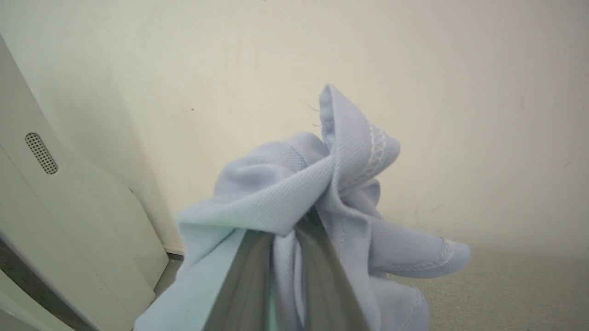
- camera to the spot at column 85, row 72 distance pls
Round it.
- About 53 centimetres.
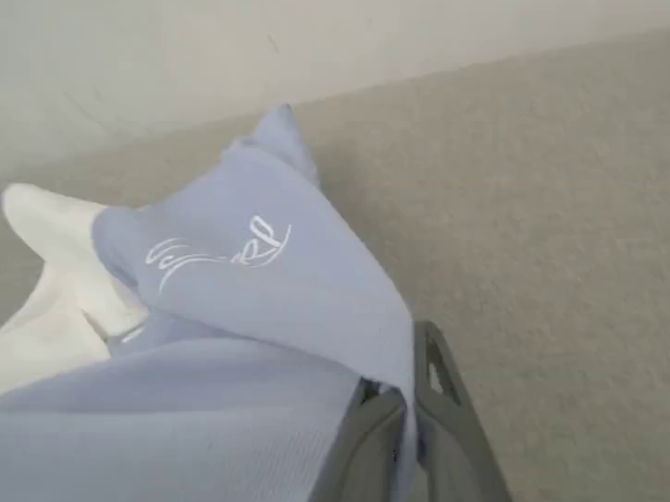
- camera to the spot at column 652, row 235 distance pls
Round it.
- About 21 centimetres.
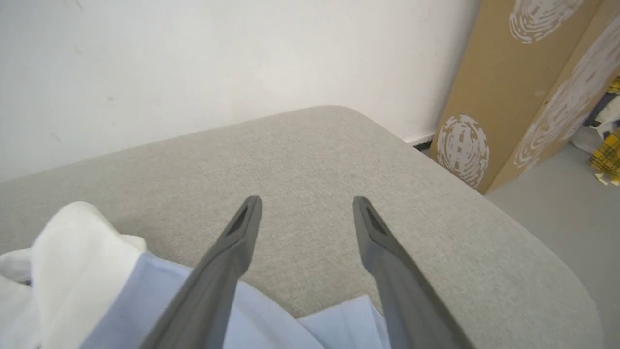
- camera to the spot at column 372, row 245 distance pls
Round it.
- About 8 centimetres.
